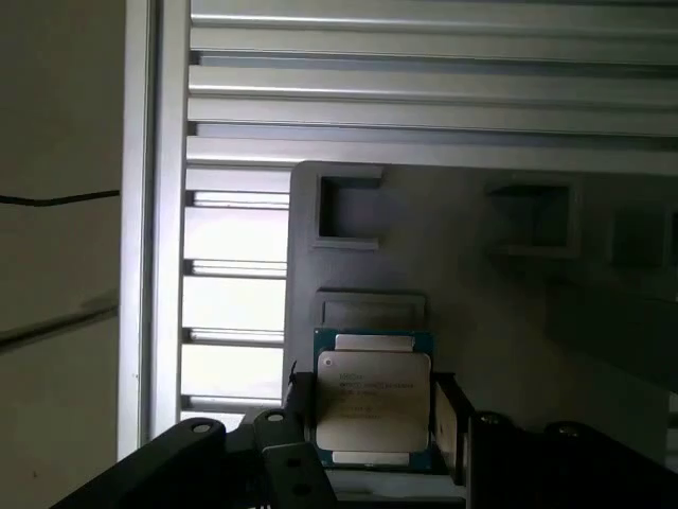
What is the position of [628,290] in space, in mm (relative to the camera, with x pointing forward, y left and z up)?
(231, -161, -17)

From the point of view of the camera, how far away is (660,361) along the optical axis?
0.145 metres

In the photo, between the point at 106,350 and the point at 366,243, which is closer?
the point at 366,243

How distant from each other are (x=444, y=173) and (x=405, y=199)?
0.087 feet

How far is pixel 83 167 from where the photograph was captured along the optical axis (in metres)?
1.059

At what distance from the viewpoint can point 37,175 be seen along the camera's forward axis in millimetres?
1058

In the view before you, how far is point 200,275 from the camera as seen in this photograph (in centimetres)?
24.2

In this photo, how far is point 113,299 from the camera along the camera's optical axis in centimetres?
107.1

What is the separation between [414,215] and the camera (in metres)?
0.232

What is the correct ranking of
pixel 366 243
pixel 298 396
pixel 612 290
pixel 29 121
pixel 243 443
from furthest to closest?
pixel 29 121 → pixel 612 290 → pixel 366 243 → pixel 298 396 → pixel 243 443

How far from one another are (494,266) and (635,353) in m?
0.084

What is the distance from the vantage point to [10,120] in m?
1.055

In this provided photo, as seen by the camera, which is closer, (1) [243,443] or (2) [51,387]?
(1) [243,443]

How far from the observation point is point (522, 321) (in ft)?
0.763

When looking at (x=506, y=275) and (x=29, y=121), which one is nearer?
(x=506, y=275)

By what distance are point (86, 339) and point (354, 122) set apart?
3.649ft

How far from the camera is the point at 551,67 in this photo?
235 millimetres

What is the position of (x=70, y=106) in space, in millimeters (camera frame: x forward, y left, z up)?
(1055, 687, 390)

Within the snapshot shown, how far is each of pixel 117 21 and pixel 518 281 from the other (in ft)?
3.999

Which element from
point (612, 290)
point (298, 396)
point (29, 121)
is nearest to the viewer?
point (298, 396)

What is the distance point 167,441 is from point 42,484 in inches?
54.88

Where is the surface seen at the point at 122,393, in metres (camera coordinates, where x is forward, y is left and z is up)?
(0.242, 0.127, -0.078)

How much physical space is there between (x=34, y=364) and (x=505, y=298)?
49.58 inches
